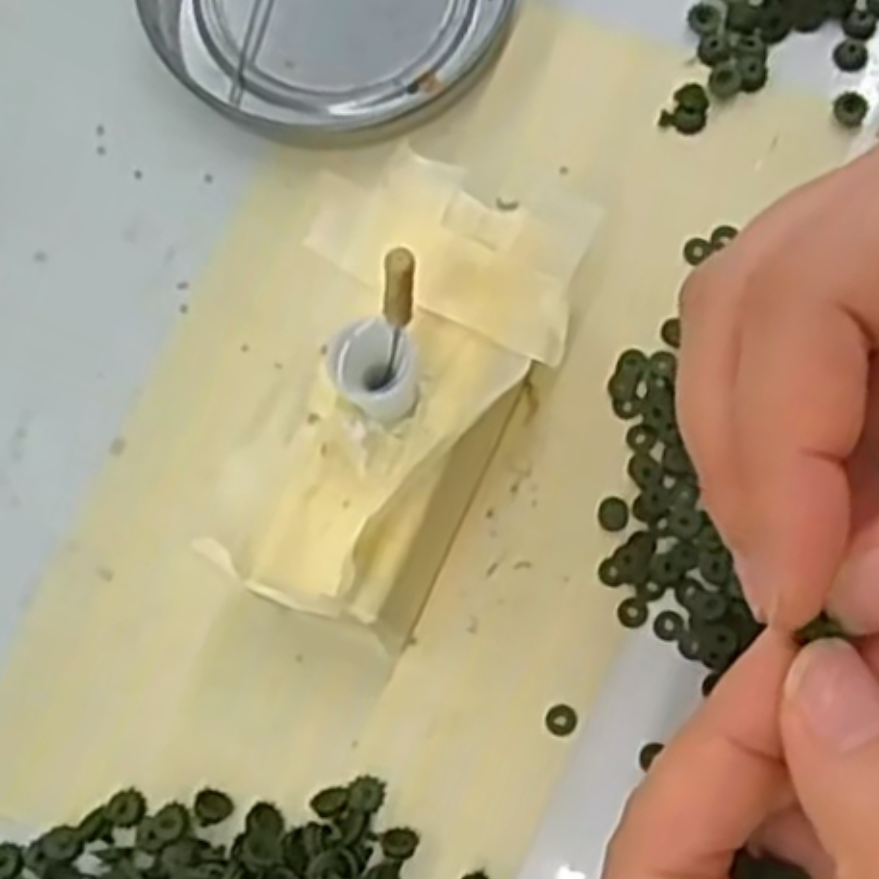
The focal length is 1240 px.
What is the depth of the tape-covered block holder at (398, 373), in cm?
23.3
